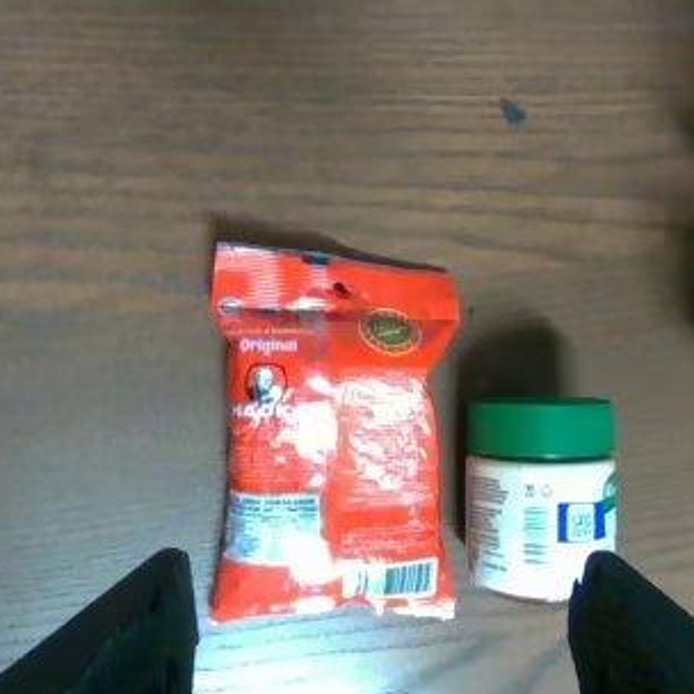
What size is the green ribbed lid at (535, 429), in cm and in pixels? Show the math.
Real size ≈ 6.4 cm
Edge pixels: (469, 429), (615, 429)
Size in the image = 615 − 469 = 146 px
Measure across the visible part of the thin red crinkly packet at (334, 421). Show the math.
Real size ≈ 15.7 cm
Edge pixels: (333, 609), (335, 257)
Size in the image = √((335 − 333)² + (609 − 257)²) = 352 px
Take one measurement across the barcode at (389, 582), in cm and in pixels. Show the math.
Real size ≈ 3.7 cm
Edge pixels: (354, 587), (435, 576)
Size in the image = √((435 − 354)² + (587 − 576)²) = 82 px
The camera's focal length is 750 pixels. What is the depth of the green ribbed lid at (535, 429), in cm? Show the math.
Distance from the camera = focal length × real size / size in the image = 750 × 6.4 / 146 = 32.9 cm
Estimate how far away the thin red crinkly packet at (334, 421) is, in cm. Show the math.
Distance from the camera = focal length × real size / size in the image = 750 × 15.7 / 352 = 33.5 cm
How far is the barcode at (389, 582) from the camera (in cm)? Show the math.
Distance from the camera = focal length × real size / size in the image = 750 × 3.7 / 82 = 33.8 cm
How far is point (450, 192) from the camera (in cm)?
37.2
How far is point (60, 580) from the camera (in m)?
0.32
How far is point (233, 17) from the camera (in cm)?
34.8
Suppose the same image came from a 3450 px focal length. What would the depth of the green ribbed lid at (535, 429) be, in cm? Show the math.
Distance from the camera = focal length × real size / size in the image = 3450 × 6.4 / 146 = 151.2 cm
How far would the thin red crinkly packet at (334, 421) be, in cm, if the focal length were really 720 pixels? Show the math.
Distance from the camera = focal length × real size / size in the image = 720 × 15.7 / 352 = 32.1 cm
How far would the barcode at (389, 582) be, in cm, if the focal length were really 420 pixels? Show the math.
Distance from the camera = focal length × real size / size in the image = 420 × 3.7 / 82 = 19.0 cm
